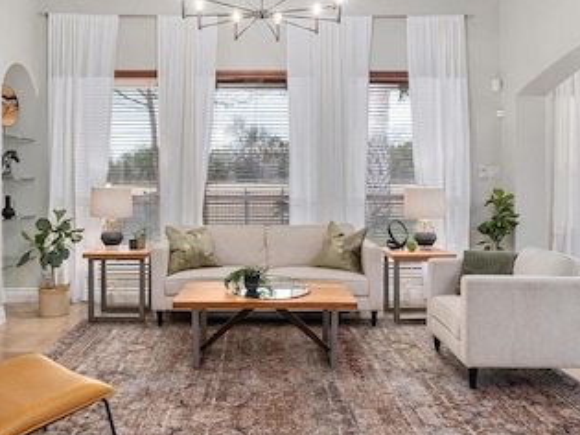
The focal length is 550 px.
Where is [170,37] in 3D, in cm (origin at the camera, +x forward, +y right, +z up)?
(576, -129, 192)

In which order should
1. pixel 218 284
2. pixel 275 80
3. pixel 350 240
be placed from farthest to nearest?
1. pixel 275 80
2. pixel 350 240
3. pixel 218 284

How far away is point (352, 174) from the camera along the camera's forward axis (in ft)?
19.4

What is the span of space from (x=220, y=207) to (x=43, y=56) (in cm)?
250

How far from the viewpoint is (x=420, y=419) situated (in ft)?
9.96

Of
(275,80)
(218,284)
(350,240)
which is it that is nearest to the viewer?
(218,284)

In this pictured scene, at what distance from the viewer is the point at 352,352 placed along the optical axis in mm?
4196

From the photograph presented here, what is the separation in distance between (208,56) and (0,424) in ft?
15.0

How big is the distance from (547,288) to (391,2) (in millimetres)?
3754

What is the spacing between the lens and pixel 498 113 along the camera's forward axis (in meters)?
6.08

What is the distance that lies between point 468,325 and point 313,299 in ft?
3.25

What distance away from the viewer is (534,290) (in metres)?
3.39

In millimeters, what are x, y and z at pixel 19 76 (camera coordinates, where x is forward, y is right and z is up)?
(5530, -2821, 1470)

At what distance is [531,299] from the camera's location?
3.40 metres

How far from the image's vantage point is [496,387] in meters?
3.52

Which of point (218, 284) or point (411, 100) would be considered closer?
point (218, 284)

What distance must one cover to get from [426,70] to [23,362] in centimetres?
492

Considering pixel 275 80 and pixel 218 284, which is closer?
pixel 218 284

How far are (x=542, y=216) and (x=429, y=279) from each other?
7.51 ft

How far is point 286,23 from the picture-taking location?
5.55 metres

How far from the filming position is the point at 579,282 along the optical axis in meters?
3.40

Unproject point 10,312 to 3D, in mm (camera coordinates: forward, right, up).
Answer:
(5330, -2779, -934)
